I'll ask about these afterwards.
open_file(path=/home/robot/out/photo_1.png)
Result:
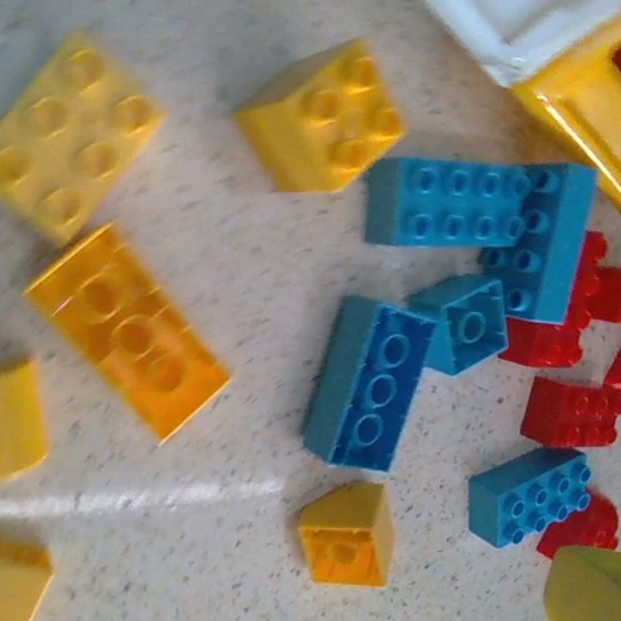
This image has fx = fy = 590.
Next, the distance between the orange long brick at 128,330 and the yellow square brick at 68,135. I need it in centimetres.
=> 5.6
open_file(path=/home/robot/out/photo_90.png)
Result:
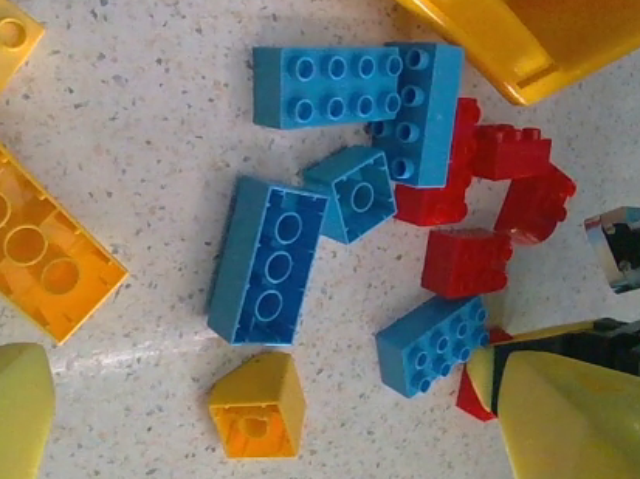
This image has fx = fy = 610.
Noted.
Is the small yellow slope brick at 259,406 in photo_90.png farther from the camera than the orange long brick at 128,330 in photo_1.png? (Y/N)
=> Y.
